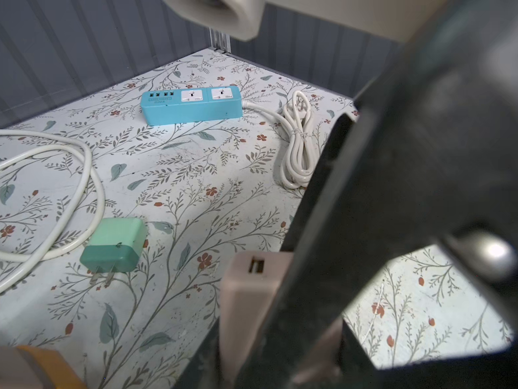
1. To slide the blue power strip away from the centre of the photo, which side of it should I push, right or left?
Right
2. Suppose the image is cut down the middle and the two halves trade places. Would the mint green plug then sit in the right-hand half?
Yes
3. Compared with the blue power strip, does the mint green plug need the focus ring turned more toward minimum focus?
Yes
4. In the OpenGL convention, where the camera looks down the negative z axis, which object has the more negative z value, the blue power strip or the mint green plug?
The blue power strip
5. If this photo were printed as a transparency, would the mint green plug appear on the right or left when viewed face-down?
Right
